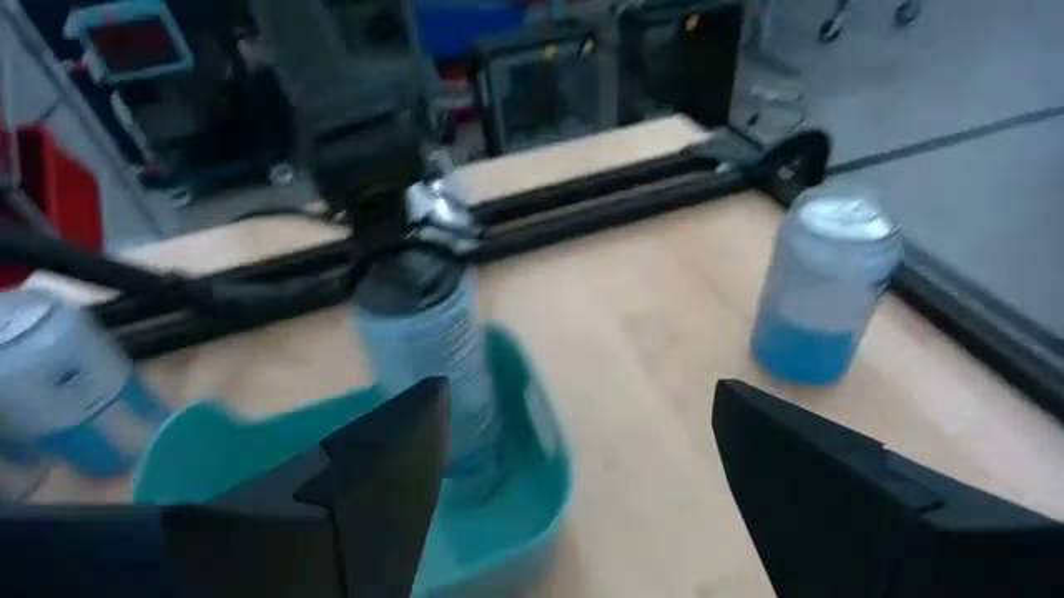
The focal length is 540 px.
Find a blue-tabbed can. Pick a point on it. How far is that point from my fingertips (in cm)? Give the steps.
Where the fingertips would meet: pixel (585, 394), depth ≈ 10.9 cm
Blue-tabbed can: pixel (837, 254), depth ≈ 28.9 cm
Forward = object depth − fingertip depth = 28.9 − 10.9 = 18.0 cm
Right of the fingertips ≈ 15.3 cm
Down from the fingertips ≈ -4.4 cm
Straight-line distance = √(forward² + right² + down²) = √(18.0² + 15.3² + (-4.4)²) = 24.0 cm
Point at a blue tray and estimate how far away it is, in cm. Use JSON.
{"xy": [223, 459], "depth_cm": 31.3}
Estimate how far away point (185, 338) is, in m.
0.44
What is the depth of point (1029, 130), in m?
2.21
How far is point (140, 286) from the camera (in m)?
0.41
